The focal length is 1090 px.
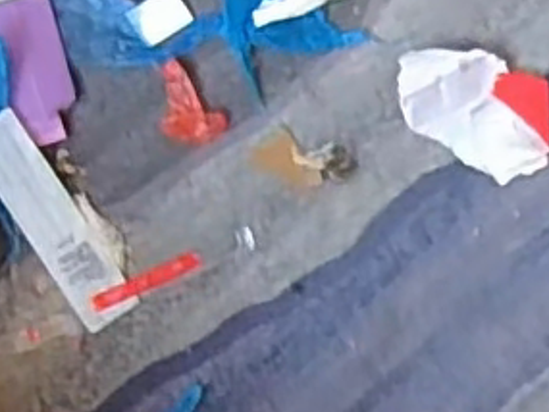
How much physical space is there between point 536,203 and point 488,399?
0.17 metres

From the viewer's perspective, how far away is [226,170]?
91.5 centimetres

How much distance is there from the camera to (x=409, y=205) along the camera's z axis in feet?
3.05

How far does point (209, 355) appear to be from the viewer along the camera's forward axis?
89.8 cm

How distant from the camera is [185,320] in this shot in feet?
2.97

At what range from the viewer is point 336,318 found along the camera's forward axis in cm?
91.8

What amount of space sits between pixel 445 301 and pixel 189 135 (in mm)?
250

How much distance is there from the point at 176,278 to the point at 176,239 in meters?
0.03

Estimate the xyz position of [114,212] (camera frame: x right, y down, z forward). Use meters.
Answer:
(-0.133, 0.006, 0.902)

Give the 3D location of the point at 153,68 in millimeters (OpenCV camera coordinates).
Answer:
(-103, -116, 914)

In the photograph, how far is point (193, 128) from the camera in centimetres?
91.0

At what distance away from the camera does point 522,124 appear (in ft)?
3.07

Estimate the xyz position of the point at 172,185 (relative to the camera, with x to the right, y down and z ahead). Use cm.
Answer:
(-8.6, -1.7, 91.2)

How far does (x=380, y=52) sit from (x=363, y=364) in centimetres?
25.8

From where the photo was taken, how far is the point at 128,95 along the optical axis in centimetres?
90.9

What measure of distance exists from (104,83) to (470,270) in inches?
13.36

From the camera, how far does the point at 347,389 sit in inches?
36.07
